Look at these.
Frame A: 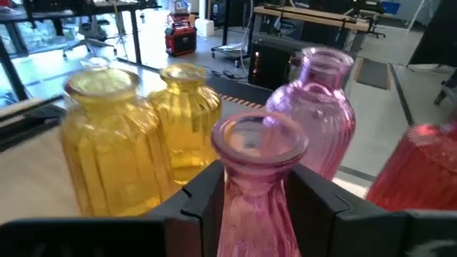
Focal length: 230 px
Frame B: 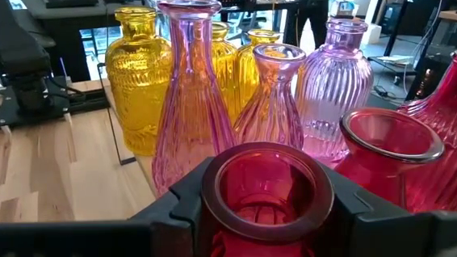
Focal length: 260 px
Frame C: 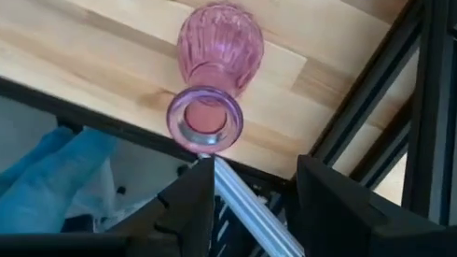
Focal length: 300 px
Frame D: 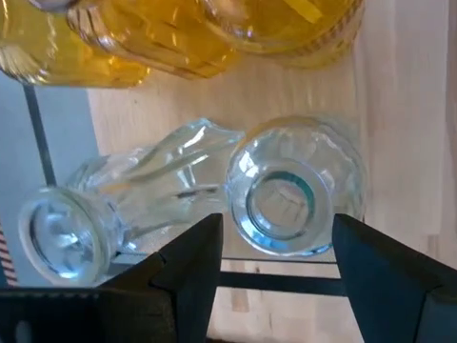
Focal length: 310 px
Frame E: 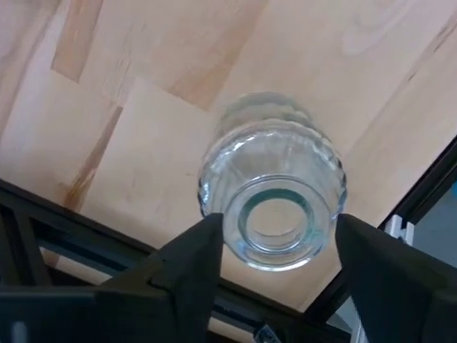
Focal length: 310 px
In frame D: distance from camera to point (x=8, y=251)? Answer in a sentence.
Point (x=8, y=251) sits 1.99 metres from the camera.
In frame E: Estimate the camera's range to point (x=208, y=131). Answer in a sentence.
The photo places point (x=208, y=131) at a depth of 0.19 metres.
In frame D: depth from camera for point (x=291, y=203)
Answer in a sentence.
Along the camera's viewing axis, point (x=291, y=203) is 0.10 metres out.
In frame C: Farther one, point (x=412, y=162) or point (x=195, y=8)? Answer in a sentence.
When point (x=412, y=162) and point (x=195, y=8) are compared by camera distance, the farther is point (x=195, y=8).
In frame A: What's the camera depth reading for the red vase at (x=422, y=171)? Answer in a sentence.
Along the camera's viewing axis, the red vase at (x=422, y=171) is 0.14 metres out.
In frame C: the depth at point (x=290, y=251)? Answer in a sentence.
Point (x=290, y=251) has a depth from the camera of 0.27 metres.
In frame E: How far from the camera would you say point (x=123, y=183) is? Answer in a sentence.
From where the picture was taken, point (x=123, y=183) is about 0.21 metres away.
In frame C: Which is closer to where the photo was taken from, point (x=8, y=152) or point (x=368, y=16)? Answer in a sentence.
From the camera's viewpoint, the closer of point (x=8, y=152) and point (x=368, y=16) is point (x=368, y=16).
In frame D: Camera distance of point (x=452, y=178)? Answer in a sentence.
Point (x=452, y=178) lies at roughly 0.29 metres from the camera.
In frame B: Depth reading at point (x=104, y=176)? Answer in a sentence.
Point (x=104, y=176) has a depth from the camera of 0.43 metres.
